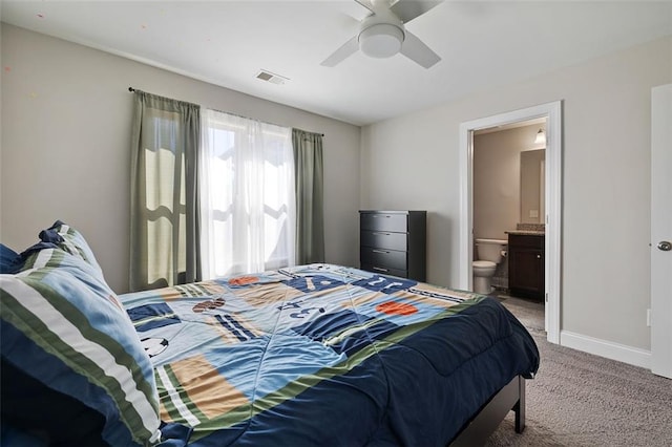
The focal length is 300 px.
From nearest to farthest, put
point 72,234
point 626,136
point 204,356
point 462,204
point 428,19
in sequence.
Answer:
point 204,356, point 72,234, point 428,19, point 626,136, point 462,204

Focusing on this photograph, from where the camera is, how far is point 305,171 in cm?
384

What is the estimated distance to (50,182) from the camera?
229 centimetres

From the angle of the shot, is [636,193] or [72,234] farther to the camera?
[636,193]

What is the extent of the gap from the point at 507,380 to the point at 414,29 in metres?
2.31

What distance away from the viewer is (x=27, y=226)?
7.24ft

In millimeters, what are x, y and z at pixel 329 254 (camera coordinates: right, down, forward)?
(-97, 439, 4301)

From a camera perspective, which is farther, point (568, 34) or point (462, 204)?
point (462, 204)

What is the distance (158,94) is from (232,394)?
9.38 feet

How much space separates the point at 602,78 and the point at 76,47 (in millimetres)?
4326

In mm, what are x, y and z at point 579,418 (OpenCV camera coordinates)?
(1430, 1146, 1783)

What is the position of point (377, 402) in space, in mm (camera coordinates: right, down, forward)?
(122, 528, 894)

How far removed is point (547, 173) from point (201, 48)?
3.28m

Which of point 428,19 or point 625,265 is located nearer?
point 428,19

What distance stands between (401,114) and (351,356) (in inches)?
146

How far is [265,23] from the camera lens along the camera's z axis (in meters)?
2.13

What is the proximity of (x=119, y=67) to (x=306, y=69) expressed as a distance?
158 centimetres

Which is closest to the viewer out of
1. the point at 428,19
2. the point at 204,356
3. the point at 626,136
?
the point at 204,356

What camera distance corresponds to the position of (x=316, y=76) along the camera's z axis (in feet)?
9.62

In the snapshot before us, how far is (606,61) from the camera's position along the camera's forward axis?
257cm

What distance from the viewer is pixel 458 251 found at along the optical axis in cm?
362

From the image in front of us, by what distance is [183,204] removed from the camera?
2836 mm

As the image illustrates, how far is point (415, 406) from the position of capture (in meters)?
0.98
